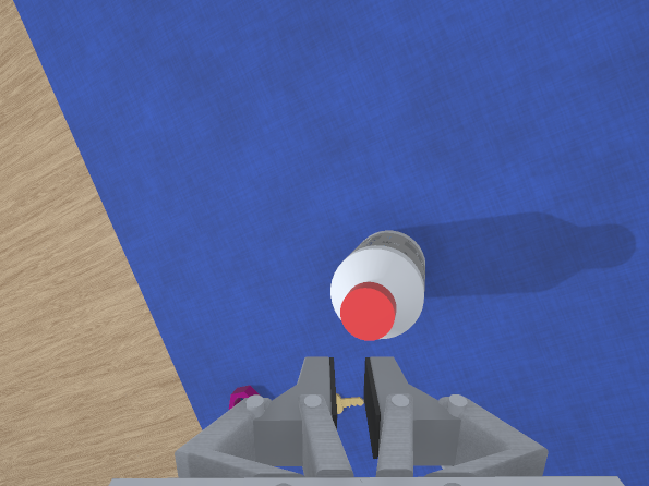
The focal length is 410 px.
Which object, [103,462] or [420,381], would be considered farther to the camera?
[103,462]

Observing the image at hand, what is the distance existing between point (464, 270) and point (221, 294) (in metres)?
0.221

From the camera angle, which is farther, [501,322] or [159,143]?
[159,143]

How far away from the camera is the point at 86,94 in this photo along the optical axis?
0.390 m

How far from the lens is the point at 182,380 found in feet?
1.364

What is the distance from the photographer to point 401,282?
9.46 inches

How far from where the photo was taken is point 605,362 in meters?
0.314

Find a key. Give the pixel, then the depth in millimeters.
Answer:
(347, 402), 370 millimeters

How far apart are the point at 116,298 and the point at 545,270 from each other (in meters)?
1.621

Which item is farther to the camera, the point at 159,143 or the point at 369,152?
the point at 159,143

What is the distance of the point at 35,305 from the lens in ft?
5.564

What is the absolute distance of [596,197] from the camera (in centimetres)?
29.8

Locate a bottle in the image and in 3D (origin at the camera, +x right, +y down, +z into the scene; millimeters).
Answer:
[380,287], at (31, 24, 226)

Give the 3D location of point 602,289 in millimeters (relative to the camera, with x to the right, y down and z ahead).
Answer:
(207, 34, 306)

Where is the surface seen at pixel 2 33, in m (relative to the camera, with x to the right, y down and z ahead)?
(-1.228, -0.802, 1.520)

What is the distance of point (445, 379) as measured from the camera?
0.347 meters

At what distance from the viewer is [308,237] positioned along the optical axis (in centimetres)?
35.7

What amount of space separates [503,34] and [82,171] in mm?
1627

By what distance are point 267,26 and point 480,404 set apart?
14.30 inches
